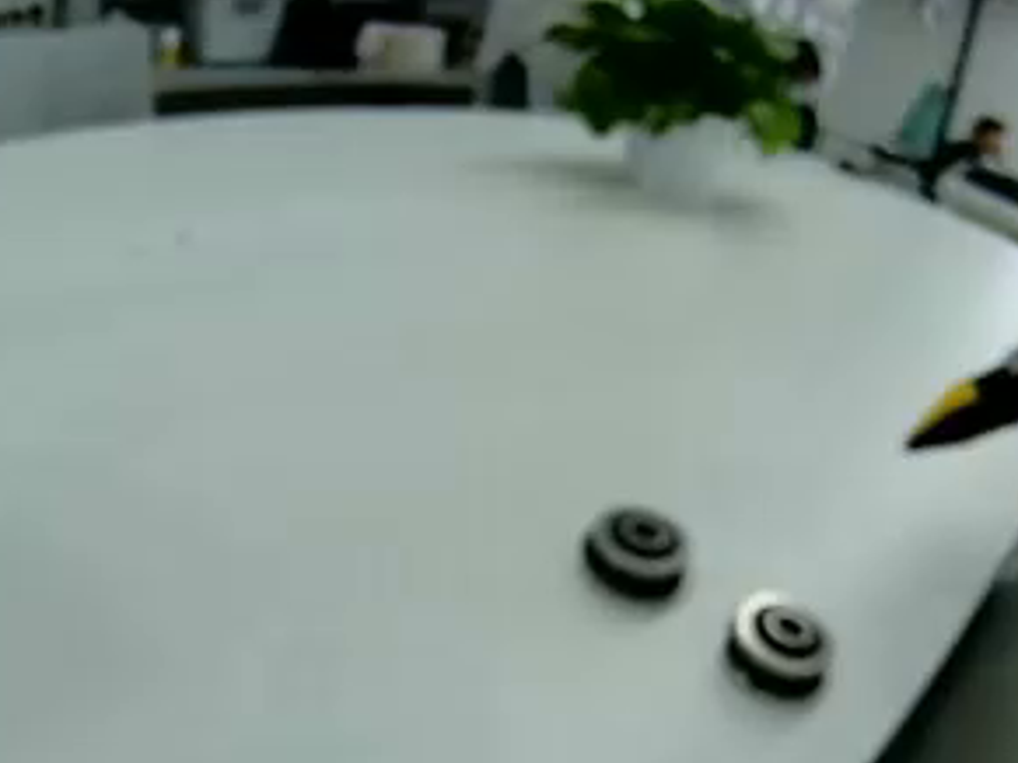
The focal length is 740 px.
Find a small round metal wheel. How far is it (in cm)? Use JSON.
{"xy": [638, 554], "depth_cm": 28.7}
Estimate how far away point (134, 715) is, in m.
0.209
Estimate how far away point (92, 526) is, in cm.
27.4
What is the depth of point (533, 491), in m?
0.333
